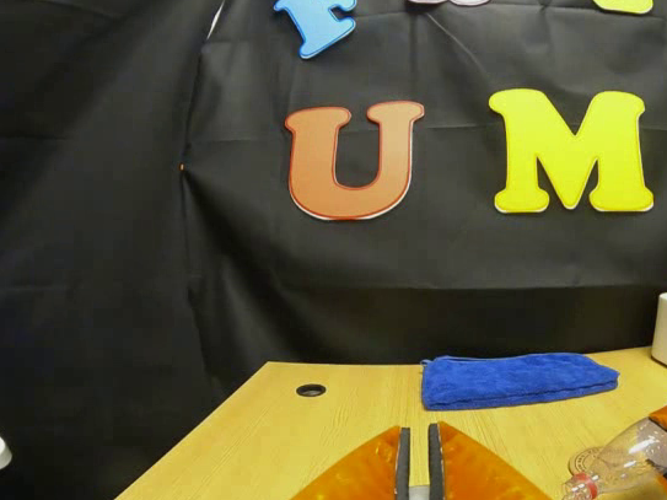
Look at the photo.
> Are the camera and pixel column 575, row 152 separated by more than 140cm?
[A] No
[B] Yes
[A] No
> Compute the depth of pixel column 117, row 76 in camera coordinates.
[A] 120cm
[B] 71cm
[B] 71cm
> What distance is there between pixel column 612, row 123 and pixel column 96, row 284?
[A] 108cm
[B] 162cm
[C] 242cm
[A] 108cm
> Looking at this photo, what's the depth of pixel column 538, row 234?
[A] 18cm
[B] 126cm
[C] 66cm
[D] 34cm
[C] 66cm
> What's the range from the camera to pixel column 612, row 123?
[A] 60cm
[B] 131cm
[A] 60cm
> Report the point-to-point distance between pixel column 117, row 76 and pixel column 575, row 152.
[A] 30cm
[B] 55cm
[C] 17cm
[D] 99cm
[D] 99cm
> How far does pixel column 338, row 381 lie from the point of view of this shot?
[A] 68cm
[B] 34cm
[A] 68cm
